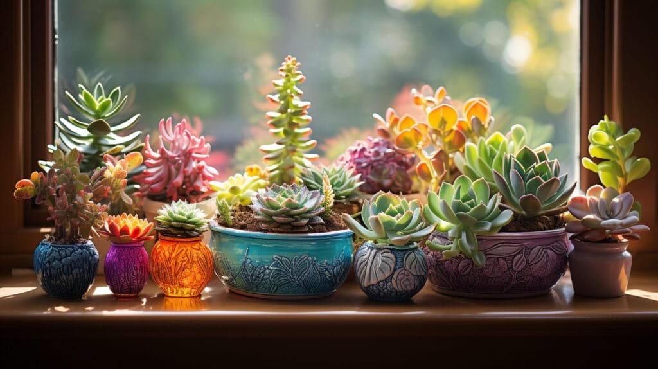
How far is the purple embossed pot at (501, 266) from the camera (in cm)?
95.7
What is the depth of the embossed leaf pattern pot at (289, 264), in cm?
93.8
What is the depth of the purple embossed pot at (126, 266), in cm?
96.5
